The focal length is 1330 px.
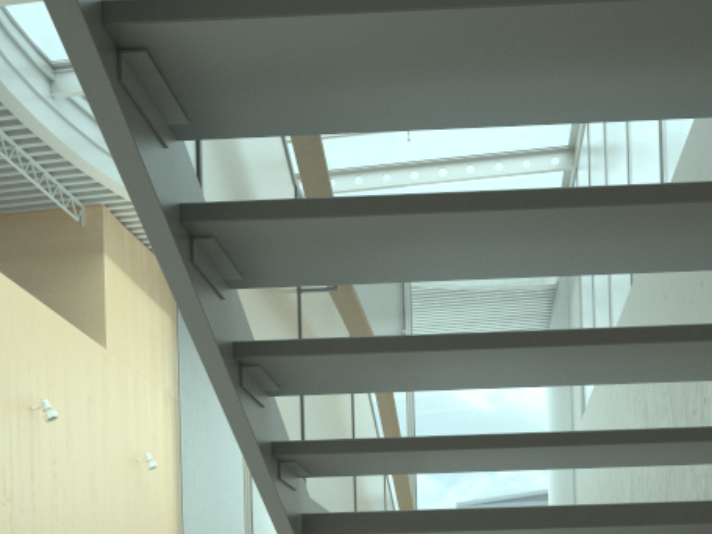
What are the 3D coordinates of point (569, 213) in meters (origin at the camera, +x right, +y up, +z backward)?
(0.41, 0.10, -2.64)

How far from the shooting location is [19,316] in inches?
437

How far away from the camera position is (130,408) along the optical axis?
14098 millimetres

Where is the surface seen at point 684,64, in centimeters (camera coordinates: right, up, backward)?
(56, 33, -240)

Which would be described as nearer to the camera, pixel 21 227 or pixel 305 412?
pixel 305 412

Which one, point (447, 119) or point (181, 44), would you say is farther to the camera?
point (447, 119)

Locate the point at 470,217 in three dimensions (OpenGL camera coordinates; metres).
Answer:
(0.22, 0.09, -2.66)

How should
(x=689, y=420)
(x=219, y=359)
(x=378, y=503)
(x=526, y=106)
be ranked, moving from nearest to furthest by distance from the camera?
1. (x=526, y=106)
2. (x=219, y=359)
3. (x=689, y=420)
4. (x=378, y=503)

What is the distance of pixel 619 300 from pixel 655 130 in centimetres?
242

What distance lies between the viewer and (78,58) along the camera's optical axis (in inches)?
87.9

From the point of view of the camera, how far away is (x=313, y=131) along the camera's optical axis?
268cm

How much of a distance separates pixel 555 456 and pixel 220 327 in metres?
1.13

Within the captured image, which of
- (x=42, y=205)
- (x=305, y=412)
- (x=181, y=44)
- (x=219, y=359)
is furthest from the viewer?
(x=42, y=205)

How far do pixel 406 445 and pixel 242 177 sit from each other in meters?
0.78

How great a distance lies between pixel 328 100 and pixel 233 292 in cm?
75

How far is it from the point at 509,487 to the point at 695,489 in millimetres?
9726

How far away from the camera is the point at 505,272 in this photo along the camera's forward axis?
119 inches

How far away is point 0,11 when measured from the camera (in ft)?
35.2

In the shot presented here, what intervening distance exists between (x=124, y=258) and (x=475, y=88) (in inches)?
481

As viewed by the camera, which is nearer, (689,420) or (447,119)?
(447,119)

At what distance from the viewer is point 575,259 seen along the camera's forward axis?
2941 millimetres

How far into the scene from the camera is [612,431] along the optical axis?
3.44m

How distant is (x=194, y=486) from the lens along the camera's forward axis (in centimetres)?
1602
